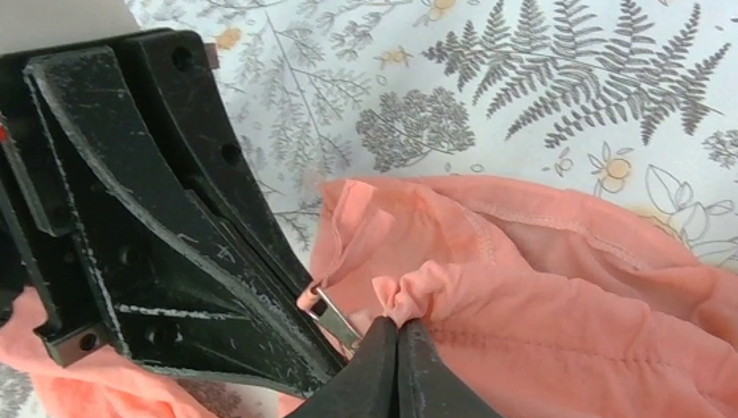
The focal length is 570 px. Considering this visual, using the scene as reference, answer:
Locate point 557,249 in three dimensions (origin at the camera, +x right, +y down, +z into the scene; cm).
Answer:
(8.7, 1.9, 25.8)

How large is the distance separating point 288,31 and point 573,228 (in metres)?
0.247

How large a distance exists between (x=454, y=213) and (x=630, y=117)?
0.326 ft

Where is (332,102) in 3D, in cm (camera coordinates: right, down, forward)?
(-2.2, -6.5, 36.1)

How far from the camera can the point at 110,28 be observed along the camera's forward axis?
186 mm

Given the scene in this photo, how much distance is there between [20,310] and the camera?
0.364 meters

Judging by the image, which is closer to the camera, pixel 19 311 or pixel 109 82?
pixel 109 82

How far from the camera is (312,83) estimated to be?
1.234ft

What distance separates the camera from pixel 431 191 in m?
0.272

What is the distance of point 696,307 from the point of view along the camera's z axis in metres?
0.219

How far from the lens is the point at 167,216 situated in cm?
16.4

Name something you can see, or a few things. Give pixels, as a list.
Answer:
- jacket (628, 332)

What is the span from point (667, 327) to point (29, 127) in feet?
0.666

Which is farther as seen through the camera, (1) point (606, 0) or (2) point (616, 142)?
(1) point (606, 0)

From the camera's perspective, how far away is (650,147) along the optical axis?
0.262 metres

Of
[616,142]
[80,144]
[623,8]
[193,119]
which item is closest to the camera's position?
[80,144]

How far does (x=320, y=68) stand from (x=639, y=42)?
19.0cm

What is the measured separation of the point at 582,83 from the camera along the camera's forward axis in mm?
290
